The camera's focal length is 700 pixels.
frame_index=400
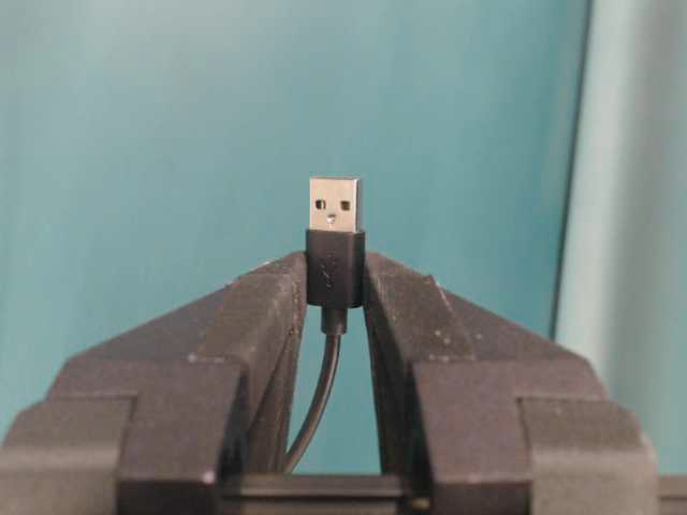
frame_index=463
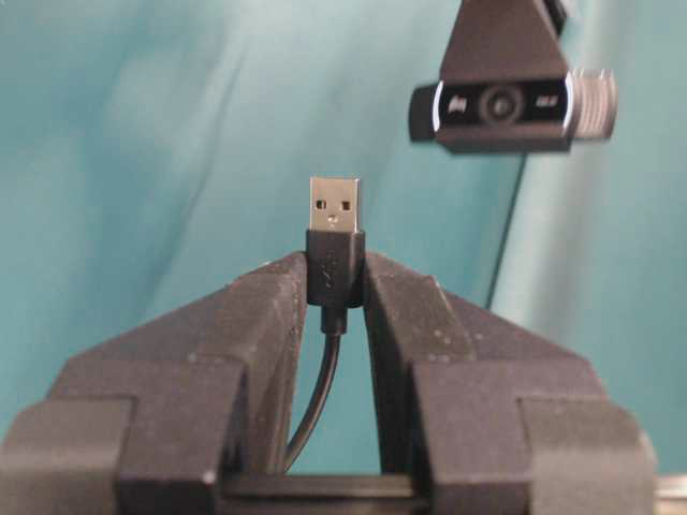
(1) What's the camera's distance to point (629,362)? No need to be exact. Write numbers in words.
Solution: fifty-eight centimetres
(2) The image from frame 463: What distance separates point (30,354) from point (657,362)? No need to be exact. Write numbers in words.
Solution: forty-nine centimetres
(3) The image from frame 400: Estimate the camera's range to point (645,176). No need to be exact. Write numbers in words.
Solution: fifty-two centimetres
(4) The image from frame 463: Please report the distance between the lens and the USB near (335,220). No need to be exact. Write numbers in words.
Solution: sixteen centimetres
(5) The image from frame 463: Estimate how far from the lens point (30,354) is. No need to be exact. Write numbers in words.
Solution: twenty-six centimetres
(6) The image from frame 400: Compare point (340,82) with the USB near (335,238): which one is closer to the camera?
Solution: the USB near (335,238)
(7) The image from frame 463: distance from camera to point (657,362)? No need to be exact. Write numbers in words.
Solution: fifty-seven centimetres
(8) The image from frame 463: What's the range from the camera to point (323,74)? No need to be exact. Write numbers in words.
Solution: thirty-seven centimetres
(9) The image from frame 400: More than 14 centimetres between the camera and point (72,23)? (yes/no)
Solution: yes
